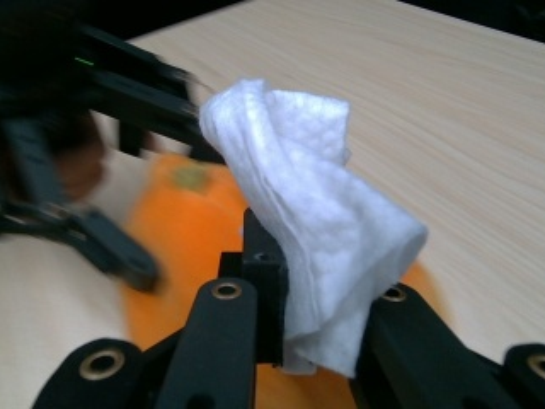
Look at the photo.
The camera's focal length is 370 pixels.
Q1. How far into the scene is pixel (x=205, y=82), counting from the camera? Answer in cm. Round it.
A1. It's 40 centimeters away.

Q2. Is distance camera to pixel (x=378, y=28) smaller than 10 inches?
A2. nope

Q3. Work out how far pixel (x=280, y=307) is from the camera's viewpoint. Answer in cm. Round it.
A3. About 7 centimeters from the camera.

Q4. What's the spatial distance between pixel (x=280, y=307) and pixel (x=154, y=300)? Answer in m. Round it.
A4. About 0.07 meters, straight-line.

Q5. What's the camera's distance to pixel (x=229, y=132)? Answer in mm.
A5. 83 millimeters or so.

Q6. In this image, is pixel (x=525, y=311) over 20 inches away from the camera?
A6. nope

